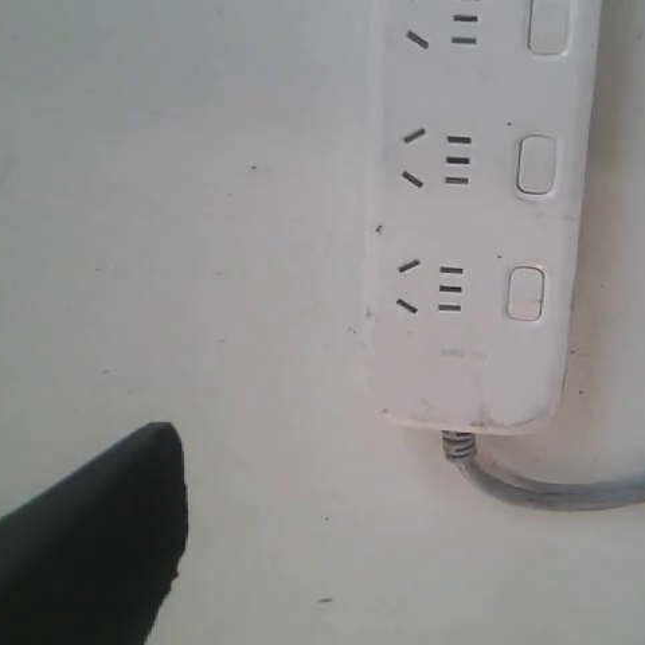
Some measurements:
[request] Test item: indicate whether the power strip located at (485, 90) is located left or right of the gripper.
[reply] Right.
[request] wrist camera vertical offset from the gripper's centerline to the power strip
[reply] 5.8 centimetres up.
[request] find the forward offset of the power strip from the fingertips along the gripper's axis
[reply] About 11.3 centimetres.
